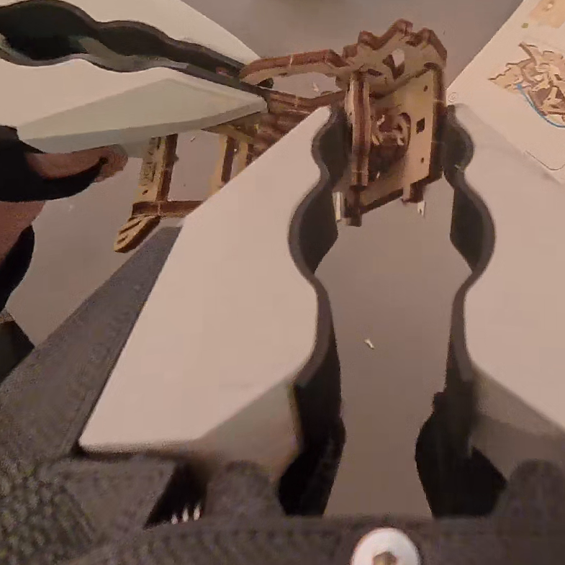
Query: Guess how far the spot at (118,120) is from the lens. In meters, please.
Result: I'd estimate 0.164m.
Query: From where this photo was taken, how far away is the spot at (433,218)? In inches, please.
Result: 11.4in.
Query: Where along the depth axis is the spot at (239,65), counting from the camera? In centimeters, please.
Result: Roughly 16.2cm.
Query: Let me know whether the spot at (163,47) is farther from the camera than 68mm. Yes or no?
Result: yes
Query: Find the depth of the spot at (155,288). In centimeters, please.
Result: Roughly 8.9cm from the viewpoint.
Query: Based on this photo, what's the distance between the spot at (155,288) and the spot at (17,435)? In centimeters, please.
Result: I get 2.3cm.
